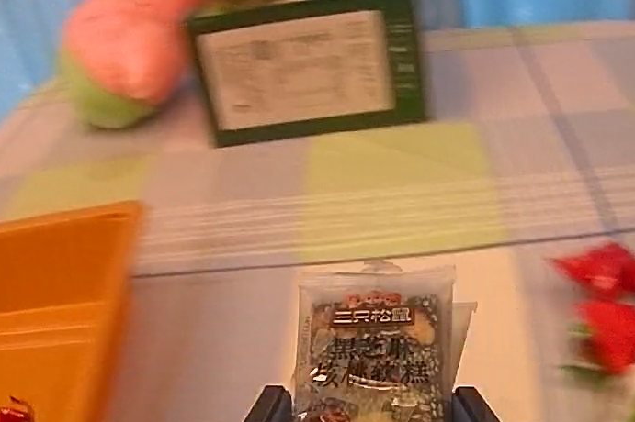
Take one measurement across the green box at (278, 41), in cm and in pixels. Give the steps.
Physical size ≈ 19.3 cm
Opposite edges: (192, 52), (416, 24)
Size in pixels = √((416 − 192)² + (52 − 24)²) = 226 px
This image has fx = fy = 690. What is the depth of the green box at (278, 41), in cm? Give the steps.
Depth = focal length × physical size ÷ size in pixels = 690 × 19.3 ÷ 226 = 58.9 cm
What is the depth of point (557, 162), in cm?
53.3
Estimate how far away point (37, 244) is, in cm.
45.1
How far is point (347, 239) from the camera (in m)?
0.493
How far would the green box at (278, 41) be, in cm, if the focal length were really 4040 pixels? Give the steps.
Depth = focal length × physical size ÷ size in pixels = 4040 × 19.3 ÷ 226 = 345.0 cm
